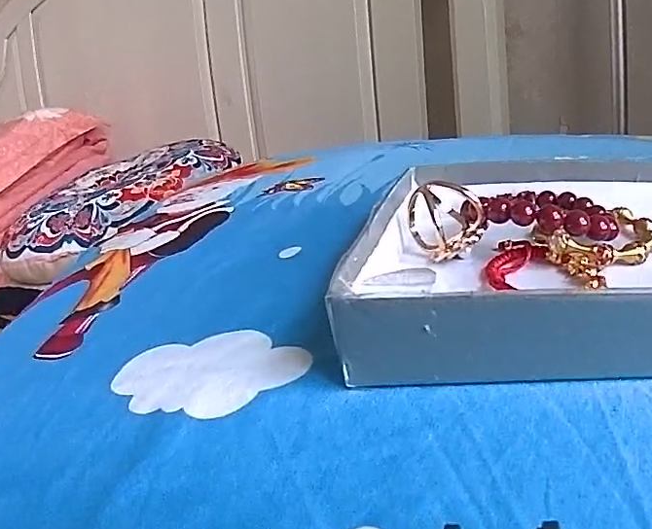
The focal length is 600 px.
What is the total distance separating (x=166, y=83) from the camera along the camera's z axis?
44.51 inches

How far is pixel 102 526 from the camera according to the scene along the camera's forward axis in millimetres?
160

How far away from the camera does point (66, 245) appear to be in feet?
2.32

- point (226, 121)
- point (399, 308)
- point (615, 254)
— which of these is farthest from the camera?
point (226, 121)

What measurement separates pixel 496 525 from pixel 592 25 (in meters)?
0.85

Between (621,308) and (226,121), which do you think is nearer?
(621,308)

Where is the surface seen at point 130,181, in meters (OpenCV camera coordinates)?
(-0.259, -0.116, 0.760)

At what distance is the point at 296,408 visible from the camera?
0.19 meters

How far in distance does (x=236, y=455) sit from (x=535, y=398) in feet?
0.31

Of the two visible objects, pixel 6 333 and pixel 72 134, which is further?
pixel 72 134

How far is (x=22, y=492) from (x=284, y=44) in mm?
915

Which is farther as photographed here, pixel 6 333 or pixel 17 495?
pixel 6 333

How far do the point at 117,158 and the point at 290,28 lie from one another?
50.6 centimetres

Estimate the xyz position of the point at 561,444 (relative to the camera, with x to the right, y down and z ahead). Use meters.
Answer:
(0.064, 0.049, 0.150)

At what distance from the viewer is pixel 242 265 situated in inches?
13.27

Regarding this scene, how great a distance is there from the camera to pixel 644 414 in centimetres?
15.3

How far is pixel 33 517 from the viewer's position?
0.17 meters

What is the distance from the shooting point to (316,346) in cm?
23.2

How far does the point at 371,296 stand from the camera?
183 millimetres

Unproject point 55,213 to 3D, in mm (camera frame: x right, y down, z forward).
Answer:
(-363, -83, 745)

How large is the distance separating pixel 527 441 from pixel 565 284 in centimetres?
10.0

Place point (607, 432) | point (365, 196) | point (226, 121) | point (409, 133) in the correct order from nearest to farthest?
point (607, 432)
point (365, 196)
point (409, 133)
point (226, 121)

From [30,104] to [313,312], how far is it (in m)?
1.42
